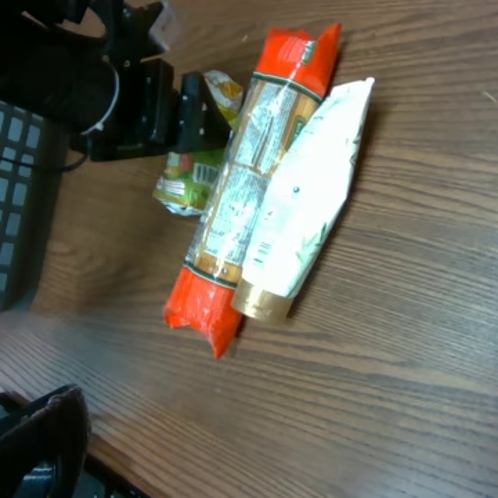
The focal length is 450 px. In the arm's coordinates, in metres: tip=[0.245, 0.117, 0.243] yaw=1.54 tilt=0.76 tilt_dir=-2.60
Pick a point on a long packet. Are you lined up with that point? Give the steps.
Long packet: at (295, 69)
Going straight down, the gripper lands at: (468, 356)
Error right in the picture ≈ -0.124 m
Error up in the picture ≈ 0.237 m
Picture right, in the arm's axes = (cos(yaw), sin(yaw)) = (cos(1.54), sin(1.54)) = (0.031, 1.000)
Picture up, in the arm's axes = (-sin(yaw), cos(yaw)) = (-1.000, 0.031)
Move = error right * picture right + error up * picture up = -0.124 * (0.031, 1.000) + 0.237 * (-1.000, 0.031) = (-0.241, -0.117) m
Target = tip + move = (0.245, 0.117) + (-0.241, -0.117) = (0.004, 0.000) m
Distance to move = sqrt((-0.241)^2 + (-0.117)^2) = 0.268 m
Lined up (within 0.02 m)? 0.268 >= 0.02, so no
